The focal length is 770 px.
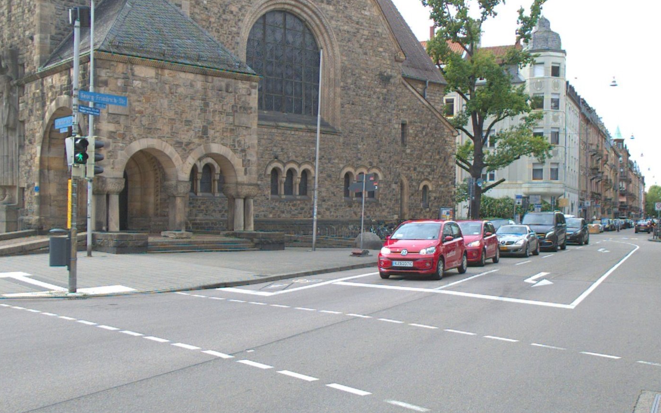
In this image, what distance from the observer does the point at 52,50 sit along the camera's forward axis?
31419 millimetres

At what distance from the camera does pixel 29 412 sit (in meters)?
5.78

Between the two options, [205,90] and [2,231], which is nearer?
[205,90]

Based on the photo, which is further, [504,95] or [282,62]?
[504,95]

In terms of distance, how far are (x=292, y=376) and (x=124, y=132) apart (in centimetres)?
2180

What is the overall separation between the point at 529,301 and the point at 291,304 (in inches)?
181

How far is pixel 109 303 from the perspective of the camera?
1434cm

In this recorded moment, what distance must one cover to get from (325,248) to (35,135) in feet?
42.0

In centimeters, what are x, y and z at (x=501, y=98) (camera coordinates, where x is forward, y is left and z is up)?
(6941, -1524, 918)

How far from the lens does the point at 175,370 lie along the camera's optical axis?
7596 mm

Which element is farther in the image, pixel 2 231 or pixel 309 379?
pixel 2 231

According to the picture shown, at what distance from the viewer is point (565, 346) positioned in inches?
372

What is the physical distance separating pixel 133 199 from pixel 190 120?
681 centimetres

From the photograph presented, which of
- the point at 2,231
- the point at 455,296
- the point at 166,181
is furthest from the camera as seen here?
the point at 2,231

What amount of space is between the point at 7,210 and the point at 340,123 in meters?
19.2

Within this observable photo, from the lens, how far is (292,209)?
41.8 m

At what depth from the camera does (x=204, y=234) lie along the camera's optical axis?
35042 millimetres

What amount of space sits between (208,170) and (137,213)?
5.42 metres

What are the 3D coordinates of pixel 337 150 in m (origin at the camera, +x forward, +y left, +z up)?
(44.17, -0.39, 3.03)

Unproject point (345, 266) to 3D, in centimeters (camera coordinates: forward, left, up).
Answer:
(2402, -46, -177)

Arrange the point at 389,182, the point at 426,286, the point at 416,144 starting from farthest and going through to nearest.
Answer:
1. the point at 416,144
2. the point at 389,182
3. the point at 426,286

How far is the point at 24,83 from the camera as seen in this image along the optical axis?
32.1 metres

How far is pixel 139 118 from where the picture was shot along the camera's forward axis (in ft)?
92.0
